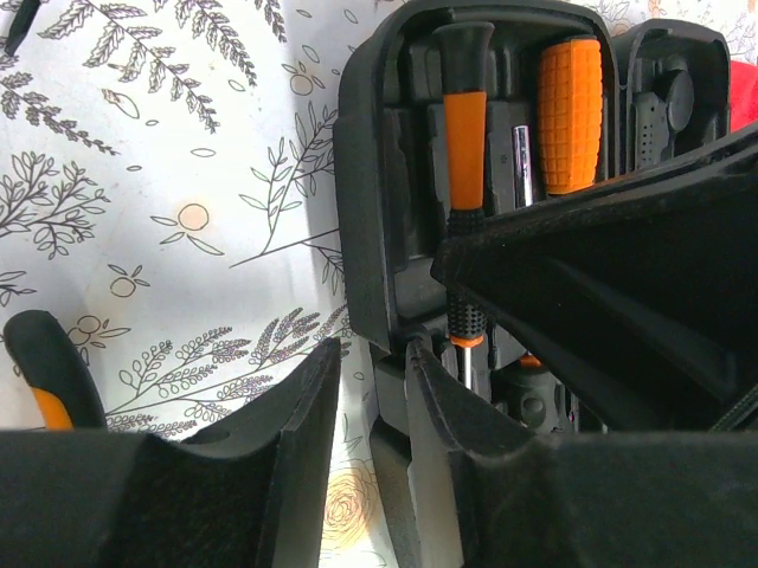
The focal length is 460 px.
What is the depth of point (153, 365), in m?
0.133
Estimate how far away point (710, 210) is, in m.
0.090
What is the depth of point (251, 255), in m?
0.147
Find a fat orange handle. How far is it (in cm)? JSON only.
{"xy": [570, 115], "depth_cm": 19.2}
